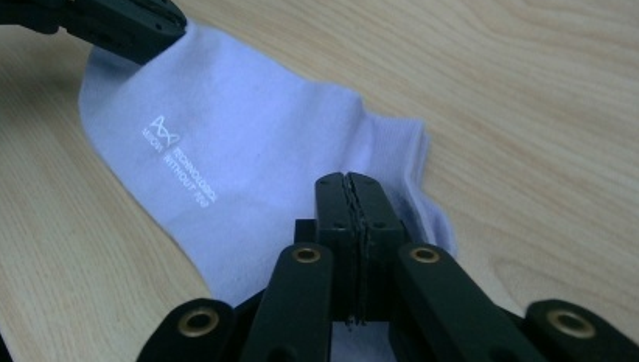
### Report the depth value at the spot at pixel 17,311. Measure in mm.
117 mm

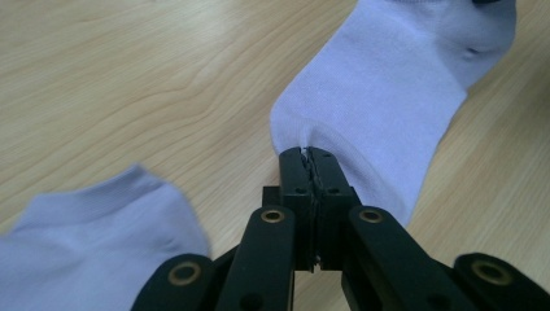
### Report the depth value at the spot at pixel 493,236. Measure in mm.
153 mm

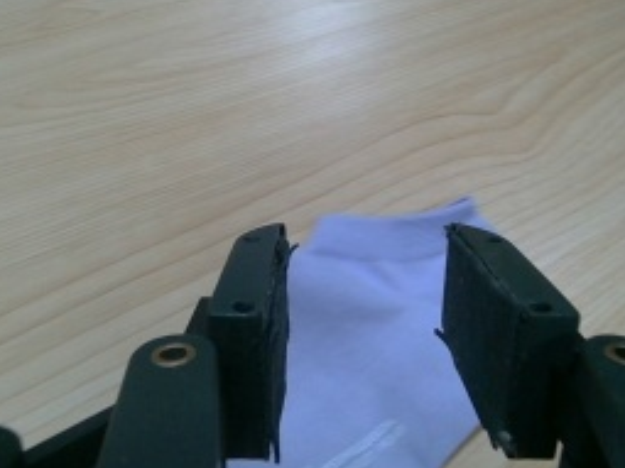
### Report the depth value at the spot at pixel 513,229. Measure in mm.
212 mm

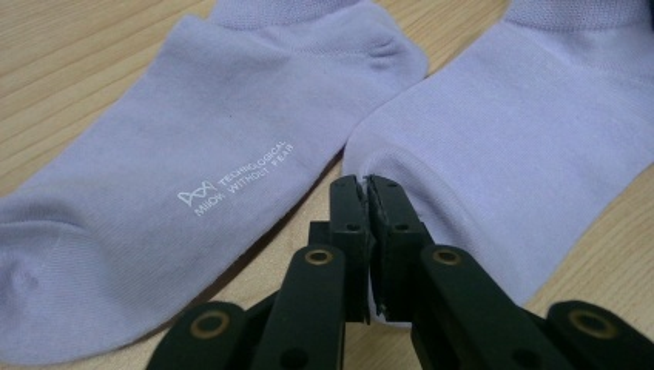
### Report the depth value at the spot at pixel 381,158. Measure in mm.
114 mm

